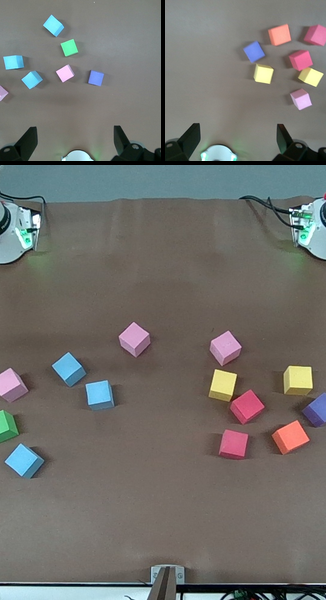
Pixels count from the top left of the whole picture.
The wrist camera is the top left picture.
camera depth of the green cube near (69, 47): 581 mm
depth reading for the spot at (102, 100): 672 mm
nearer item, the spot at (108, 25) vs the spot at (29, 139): The spot at (29, 139)
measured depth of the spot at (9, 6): 621 mm
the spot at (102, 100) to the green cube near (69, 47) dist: 314 mm
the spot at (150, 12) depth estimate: 590 mm
